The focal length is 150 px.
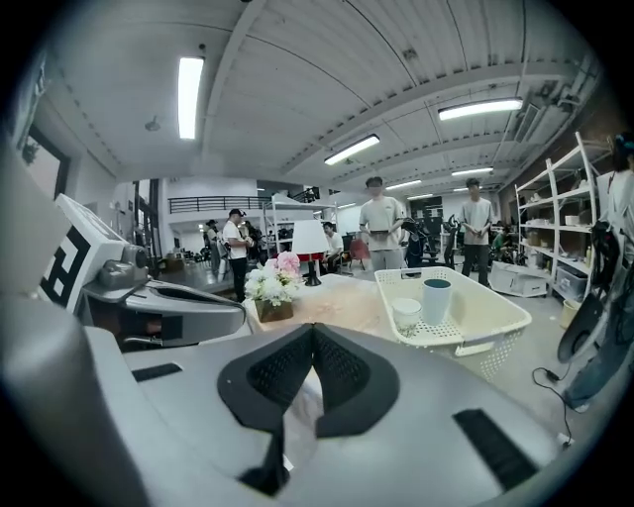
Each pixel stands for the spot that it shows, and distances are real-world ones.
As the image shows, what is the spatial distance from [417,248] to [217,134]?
13.838 feet

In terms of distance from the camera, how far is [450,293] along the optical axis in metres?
0.31

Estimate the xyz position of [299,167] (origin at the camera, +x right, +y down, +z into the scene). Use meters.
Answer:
(-0.491, -2.282, 3.736)

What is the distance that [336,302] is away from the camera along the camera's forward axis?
0.60 metres

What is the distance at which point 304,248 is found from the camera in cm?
74.9

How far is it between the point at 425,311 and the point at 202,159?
3.50 metres

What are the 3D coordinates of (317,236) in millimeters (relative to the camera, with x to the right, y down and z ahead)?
(-1, -81, 768)

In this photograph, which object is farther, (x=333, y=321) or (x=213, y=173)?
(x=213, y=173)

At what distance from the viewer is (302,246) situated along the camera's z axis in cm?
75.5

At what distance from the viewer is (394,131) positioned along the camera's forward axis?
7.173 ft

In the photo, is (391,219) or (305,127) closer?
(391,219)

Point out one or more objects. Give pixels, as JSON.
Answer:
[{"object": "basket", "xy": [490, 310]}]

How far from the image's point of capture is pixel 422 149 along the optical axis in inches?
105.22

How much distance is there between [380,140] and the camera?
99.69 inches

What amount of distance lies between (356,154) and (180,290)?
405.5 cm

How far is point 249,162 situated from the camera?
120.32 inches

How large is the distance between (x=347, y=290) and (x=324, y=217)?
4.21 metres

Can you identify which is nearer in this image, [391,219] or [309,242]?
[309,242]
